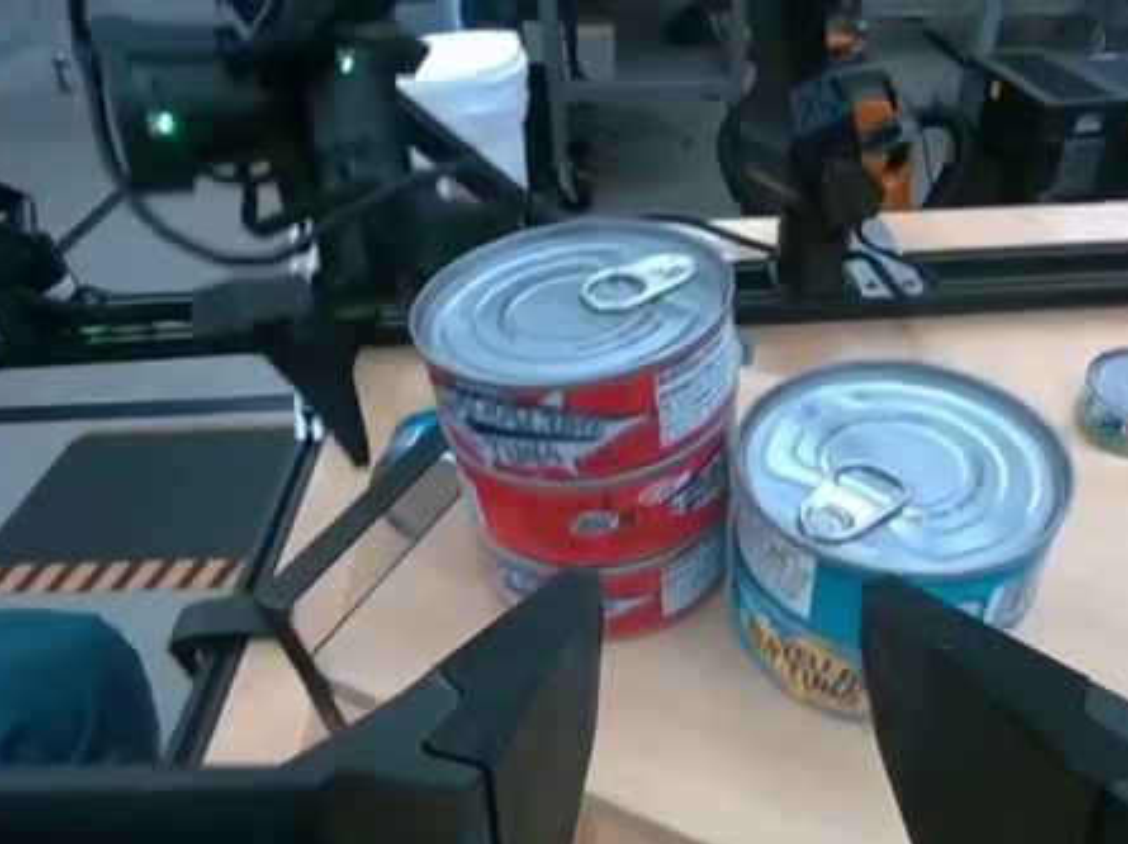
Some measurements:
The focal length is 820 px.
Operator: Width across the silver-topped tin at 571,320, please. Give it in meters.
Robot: 0.074m
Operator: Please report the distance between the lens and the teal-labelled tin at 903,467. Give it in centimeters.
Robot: 21.1cm
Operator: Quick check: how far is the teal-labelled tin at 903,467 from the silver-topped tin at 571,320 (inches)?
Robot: 3.7in
